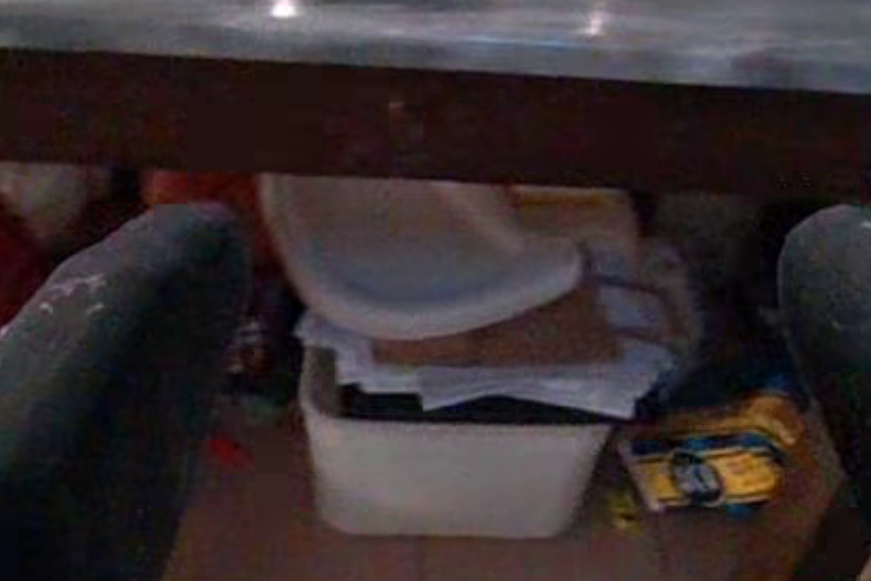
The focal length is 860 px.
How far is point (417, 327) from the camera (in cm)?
78.7
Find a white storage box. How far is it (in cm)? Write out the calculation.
Pixel: (447, 457)
Edge pixels: (306, 434), (580, 507)
Span in the image = sqrt((580 - 306)^2 + (507 - 434)^2) = 284 px
Physical span ≈ 29.5 cm
Depth = focal length * physical span / span in the image = 860 * 29.5 / 284 = 89.3 cm
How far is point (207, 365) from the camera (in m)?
0.086
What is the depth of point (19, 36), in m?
0.334
